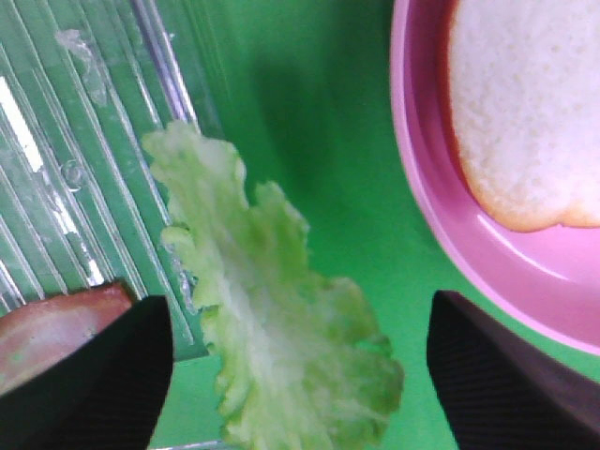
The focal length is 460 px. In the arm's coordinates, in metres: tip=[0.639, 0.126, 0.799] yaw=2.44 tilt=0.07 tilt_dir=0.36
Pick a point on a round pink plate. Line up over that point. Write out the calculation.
Round pink plate: at (540, 276)
Going straight down, the gripper lands at: (297, 326)
Offset right in the image ≈ 0.084 m
Offset up in the image ≈ -0.010 m (measured in the arm's xy plane; from this camera angle, the point appears above the landing spot)
Image right, in the arm's axes = (cos(yaw), sin(yaw)) = (cos(2.44), sin(2.44)) = (-0.764, 0.645)
Image up, in the arm's axes = (-sin(yaw), cos(yaw)) = (-0.645, -0.764)
Move = offset right * image right + offset up * image up = 0.084 * (-0.764, 0.645) + (-0.010) * (-0.645, -0.764) = (-0.058, 0.062) m
Goal = tip + move = (0.639, 0.126) + (-0.058, 0.062) = (0.581, 0.188) m
Distance to move = sqrt((-0.058)^2 + 0.062^2) = 0.085 m
Already lined up (within 0.02 m)? 0.085 >= 0.02, so no
